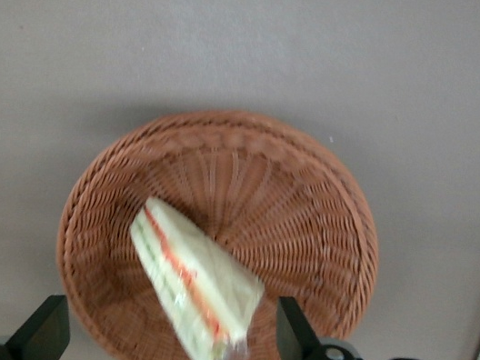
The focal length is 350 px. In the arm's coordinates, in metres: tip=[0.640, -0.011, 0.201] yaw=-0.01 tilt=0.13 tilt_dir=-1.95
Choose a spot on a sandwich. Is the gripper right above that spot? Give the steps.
Sandwich: at (195, 284)
Going straight down, the gripper lands at: (196, 188)
Gap right in the image ≈ 0.003 m
Gap up in the image ≈ -0.057 m
Image right, in the arm's axes = (cos(yaw), sin(yaw)) = (cos(-0.01), sin(-0.01)) = (1.000, -0.010)
Image up, in the arm's axes = (-sin(yaw), cos(yaw)) = (0.010, 1.000)
Move = gap right * image right + gap up * image up = 0.003 * (1.000, -0.010) + (-0.057) * (0.010, 1.000) = (0.002, -0.057) m
Target = tip + move = (0.640, -0.011) + (0.002, -0.057) = (0.642, -0.068) m
Length of the move = sqrt(0.002^2 + (-0.057)^2) = 0.057 m
Lined up (within 0.02 m)? 0.057 >= 0.02, so no
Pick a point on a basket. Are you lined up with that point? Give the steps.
Basket: at (308, 202)
Going straight down, the gripper lands at: (196, 188)
Gap right in the image ≈ 0.110 m
Gap up in the image ≈ -0.015 m
Image right, in the arm's axes = (cos(yaw), sin(yaw)) = (cos(-0.01), sin(-0.01)) = (1.000, -0.010)
Image up, in the arm's axes = (-sin(yaw), cos(yaw)) = (0.010, 1.000)
Move = gap right * image right + gap up * image up = 0.110 * (1.000, -0.010) + (-0.015) * (0.010, 1.000) = (0.110, -0.016) m
Target = tip + move = (0.640, -0.011) + (0.110, -0.016) = (0.750, -0.027) m
Length of the move = sqrt(0.110^2 + (-0.016)^2) = 0.111 m
Lined up (within 0.02 m)? 0.111 >= 0.02, so no
